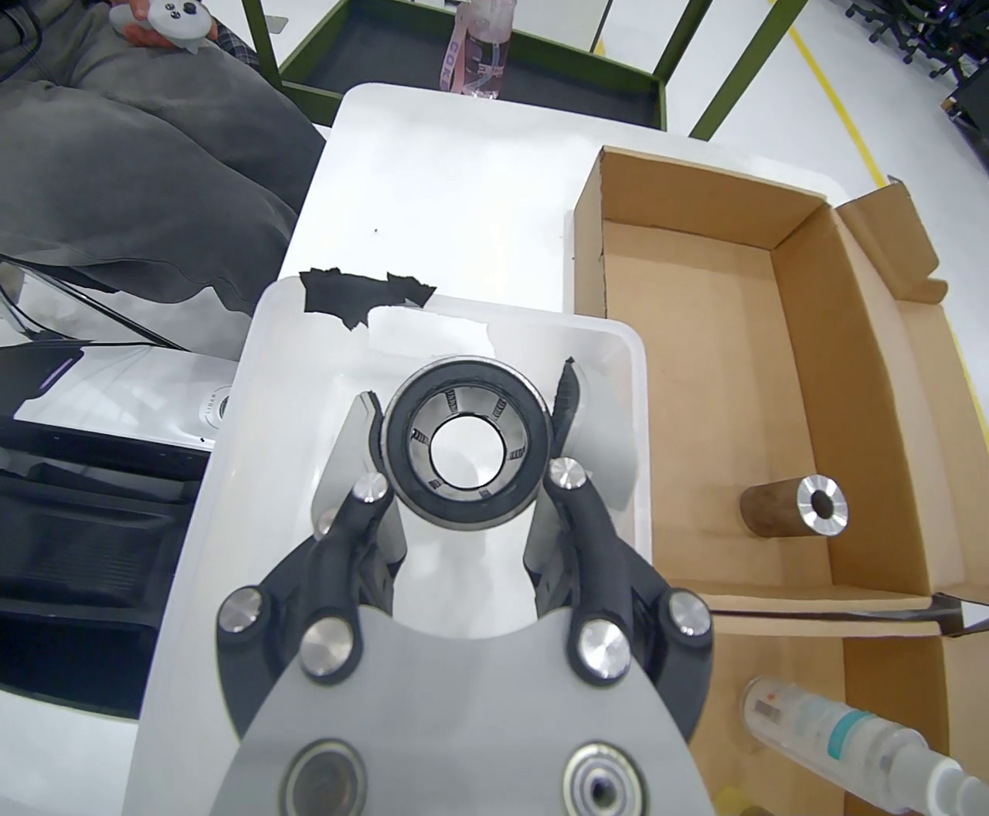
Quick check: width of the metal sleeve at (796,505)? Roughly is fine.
4 cm, roughly.
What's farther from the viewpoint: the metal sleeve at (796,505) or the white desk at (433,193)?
The white desk is the farther one.
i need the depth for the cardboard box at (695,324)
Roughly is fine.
It's roughly 32 cm from the lens.
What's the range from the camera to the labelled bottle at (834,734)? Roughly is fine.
About 16 cm.
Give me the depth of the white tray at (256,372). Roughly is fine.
Its depth is about 17 cm.
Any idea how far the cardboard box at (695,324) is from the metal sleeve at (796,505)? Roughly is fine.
My estimate is 16 cm.
